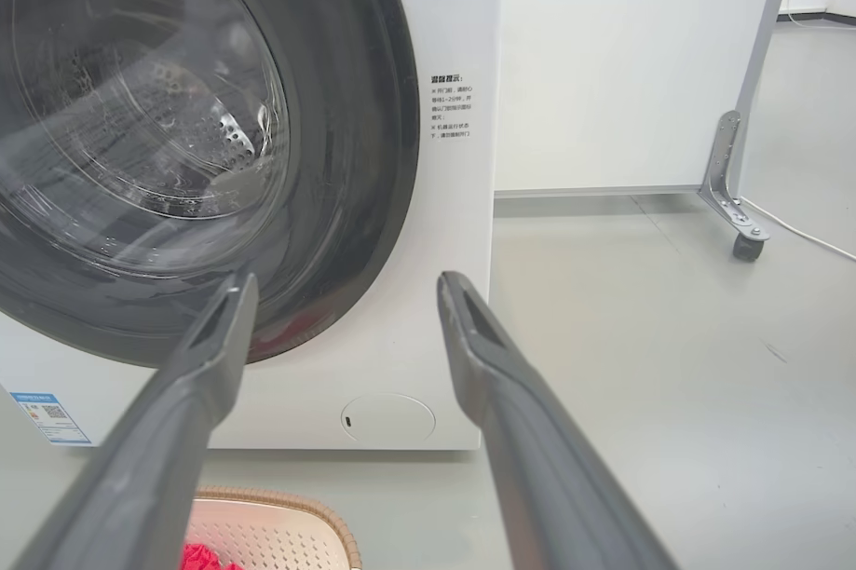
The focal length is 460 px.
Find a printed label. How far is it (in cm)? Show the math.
Position in the image: (451, 93)
Opposite edges: (451, 74), (452, 139)
Apparent size = sqrt((452 - 451)**2 + (139 - 74)**2) = 65 px
Real size ~ 4.8 cm
Depth = focal length * real size / apparent size = 460 * 4.8 / 65 = 34.0 cm
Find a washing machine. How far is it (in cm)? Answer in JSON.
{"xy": [141, 98], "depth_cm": 41.7}
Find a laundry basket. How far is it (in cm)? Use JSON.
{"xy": [273, 531], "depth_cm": 45.7}
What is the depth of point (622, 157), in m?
0.979
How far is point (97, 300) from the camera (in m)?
0.458
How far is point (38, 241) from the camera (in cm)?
45.2
